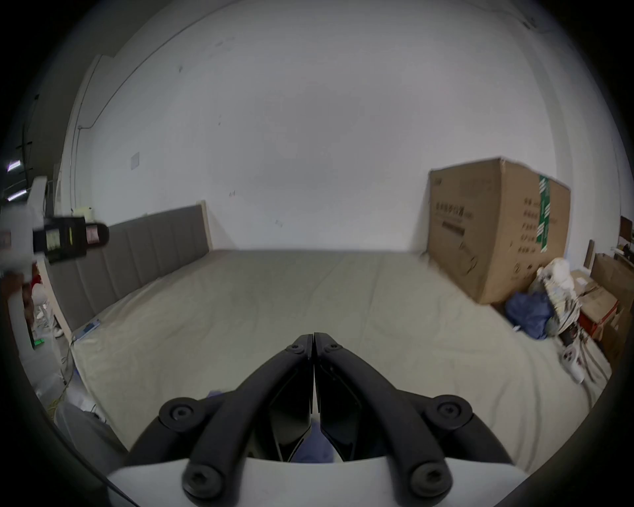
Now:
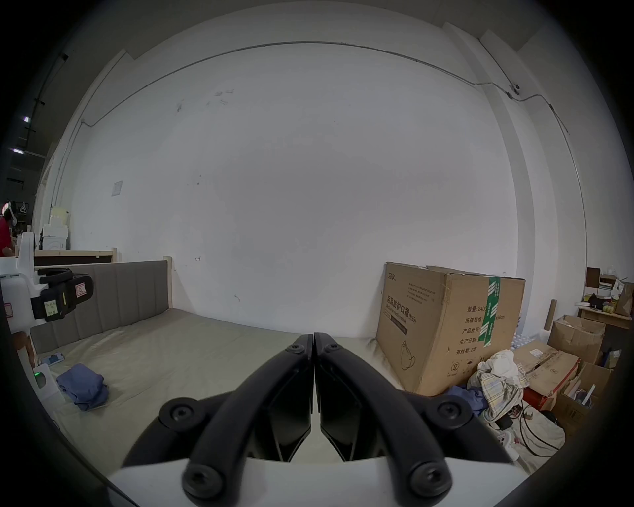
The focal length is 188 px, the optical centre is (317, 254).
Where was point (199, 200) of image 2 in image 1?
[223, 137]
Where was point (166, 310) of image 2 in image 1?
[208, 252]
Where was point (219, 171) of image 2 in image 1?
[239, 106]
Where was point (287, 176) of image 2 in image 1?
[312, 94]
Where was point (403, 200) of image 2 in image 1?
[438, 108]
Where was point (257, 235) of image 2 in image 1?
[292, 155]
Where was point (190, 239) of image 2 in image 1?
[221, 177]
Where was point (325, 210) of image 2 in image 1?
[359, 120]
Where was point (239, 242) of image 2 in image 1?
[274, 165]
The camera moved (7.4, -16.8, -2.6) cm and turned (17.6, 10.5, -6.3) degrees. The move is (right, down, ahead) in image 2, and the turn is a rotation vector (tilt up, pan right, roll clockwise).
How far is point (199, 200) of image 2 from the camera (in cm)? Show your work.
Same point in image 1: (223, 137)
Lens distortion: too large to triangulate
Depth ~ 113.7 cm
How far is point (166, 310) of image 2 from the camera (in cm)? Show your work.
Same point in image 1: (208, 252)
Lens distortion: too large to triangulate
Depth ~ 104.7 cm
